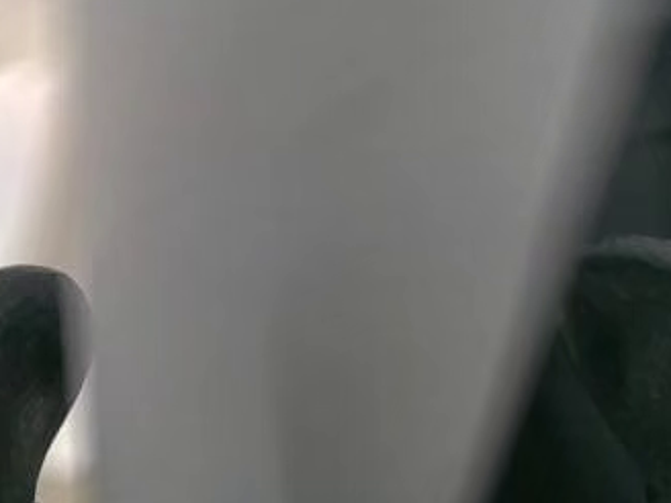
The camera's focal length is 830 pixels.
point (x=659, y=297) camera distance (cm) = 8
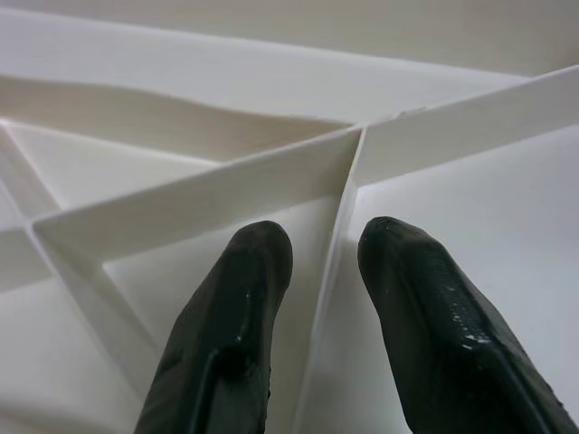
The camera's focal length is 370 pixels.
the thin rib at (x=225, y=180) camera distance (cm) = 12
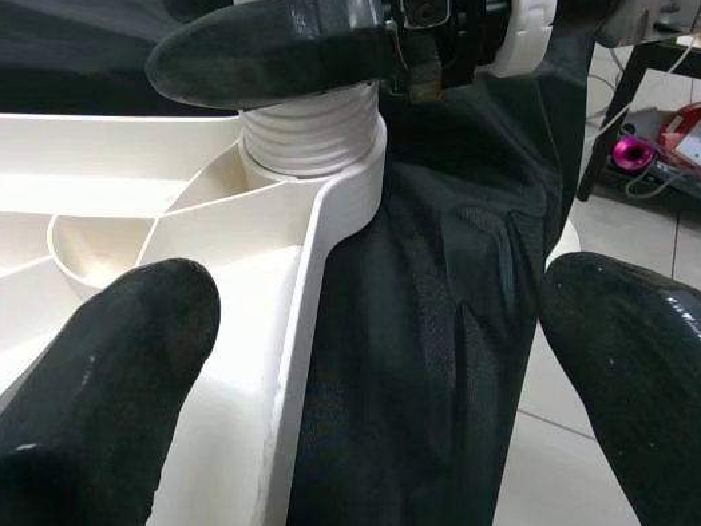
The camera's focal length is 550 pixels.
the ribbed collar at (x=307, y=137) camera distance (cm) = 17
